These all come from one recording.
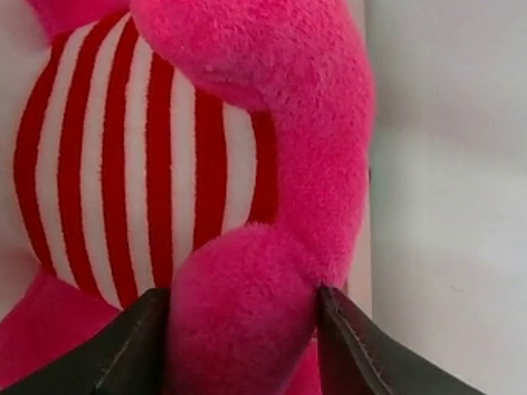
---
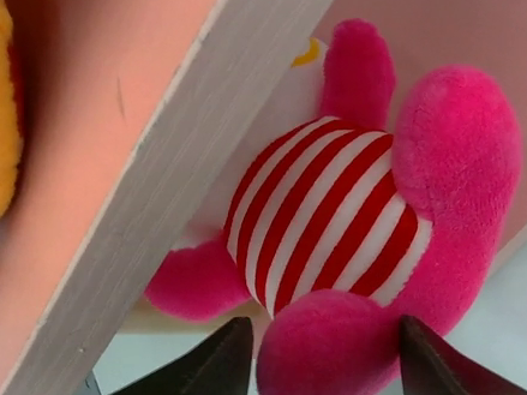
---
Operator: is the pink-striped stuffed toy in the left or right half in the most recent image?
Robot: Right
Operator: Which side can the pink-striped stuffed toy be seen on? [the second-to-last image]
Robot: Left
